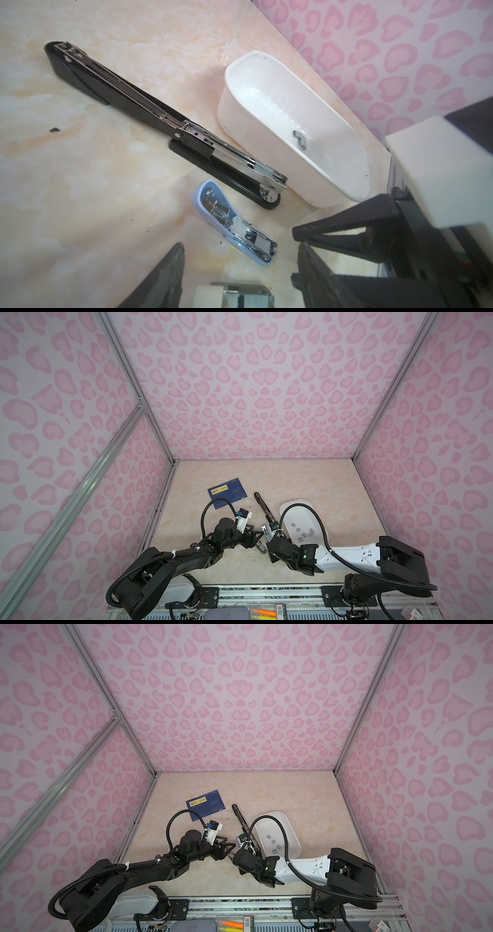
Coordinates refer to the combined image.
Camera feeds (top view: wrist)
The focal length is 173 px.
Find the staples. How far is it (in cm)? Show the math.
Position in the image: (302, 140)
Opposite edges: (295, 130), (306, 148)
Apparent size = sqrt((306 - 295)**2 + (148 - 130)**2) = 21 px
Physical size ~ 3.8 cm
Depth = focal length * physical size / apparent size = 173 * 3.8 / 21 = 31.3 cm
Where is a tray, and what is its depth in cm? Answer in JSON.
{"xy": [234, 125], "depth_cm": 22.6}
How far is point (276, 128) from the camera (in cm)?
31.0
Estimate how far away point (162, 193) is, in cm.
17.2
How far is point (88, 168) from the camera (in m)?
0.153
